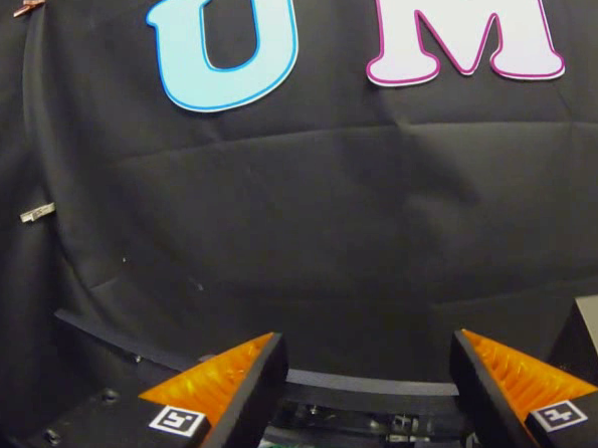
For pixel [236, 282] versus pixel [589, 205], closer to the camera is pixel [589, 205].
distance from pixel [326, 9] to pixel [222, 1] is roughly 20.7 cm
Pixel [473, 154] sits 47.3 cm from the camera.
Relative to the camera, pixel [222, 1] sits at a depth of 46.8 cm.
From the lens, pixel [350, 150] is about 52.9 cm away.
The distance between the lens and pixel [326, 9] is 43.6 cm.
